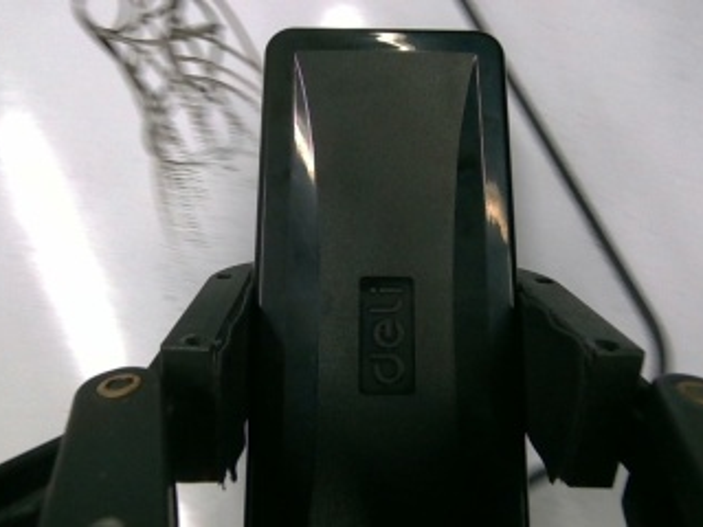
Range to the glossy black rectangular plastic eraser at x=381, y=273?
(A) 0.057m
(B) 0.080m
B
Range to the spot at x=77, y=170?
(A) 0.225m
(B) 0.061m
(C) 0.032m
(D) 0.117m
D
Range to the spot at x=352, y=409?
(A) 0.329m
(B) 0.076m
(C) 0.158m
B
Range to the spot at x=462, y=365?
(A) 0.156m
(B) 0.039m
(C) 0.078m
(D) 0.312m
C
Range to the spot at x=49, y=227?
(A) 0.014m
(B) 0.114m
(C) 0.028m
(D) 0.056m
B
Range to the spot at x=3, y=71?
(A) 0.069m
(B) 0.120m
B
